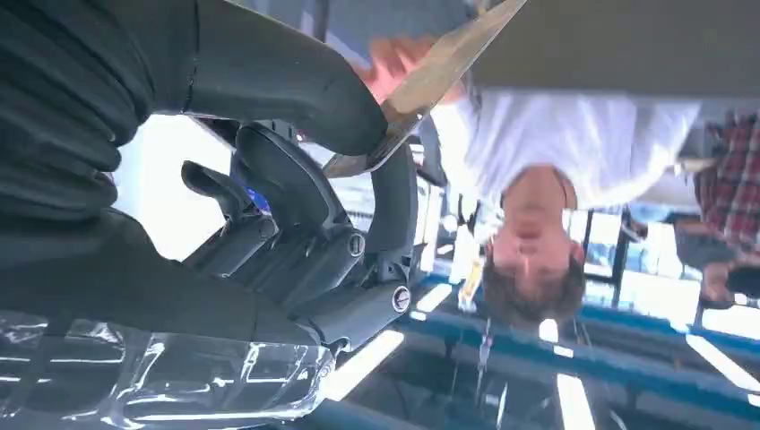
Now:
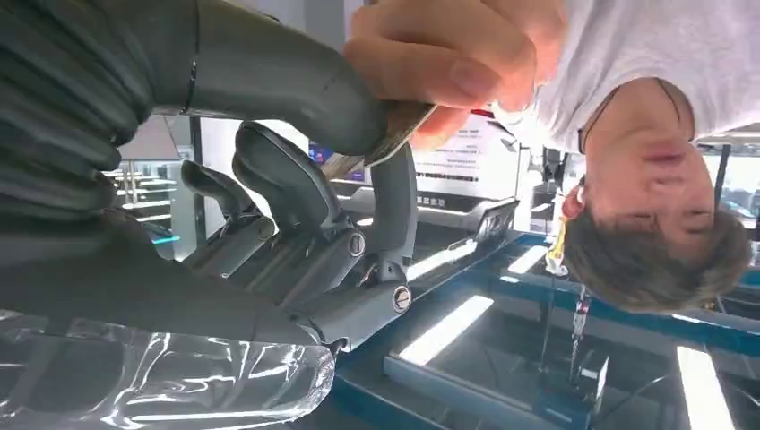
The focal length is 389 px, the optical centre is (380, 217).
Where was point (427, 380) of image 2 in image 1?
[342, 416]
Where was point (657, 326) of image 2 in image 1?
[542, 359]
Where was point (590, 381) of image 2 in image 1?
[492, 407]
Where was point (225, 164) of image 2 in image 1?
[138, 187]
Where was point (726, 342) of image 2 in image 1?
[592, 372]
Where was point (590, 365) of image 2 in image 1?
[493, 392]
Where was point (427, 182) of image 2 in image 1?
hidden
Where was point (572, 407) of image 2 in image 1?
out of view
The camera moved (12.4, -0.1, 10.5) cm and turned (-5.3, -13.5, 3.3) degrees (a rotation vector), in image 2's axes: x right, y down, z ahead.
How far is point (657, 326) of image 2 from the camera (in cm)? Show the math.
In image 1: (542, 359)
Lens distortion: small
Corrected for the turn = (542, 359) rotated by (5.3, 13.5, -3.3) degrees = (665, 323)
Disparity in x = 665 - 657 = 8 px, too small to triangulate
Estimated depth ≈ 323.2 cm
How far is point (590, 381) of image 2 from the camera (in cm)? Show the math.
In image 1: (492, 407)
Lens distortion: small
Corrected for the turn = (492, 407) rotated by (5.3, 13.5, -3.3) degrees = (604, 372)
Disparity in x = 604 - 590 = 14 px
Pixels from centre = 604 - 380 = 224 px
Depth = (focal length * move right - pixels from centre * move ahead) / disparity = (389 * 12.4 - 224 * 10.5) / 14 = (4823.6 - 2352) / 14 = 2471.6 / 14 = 176.5 cm
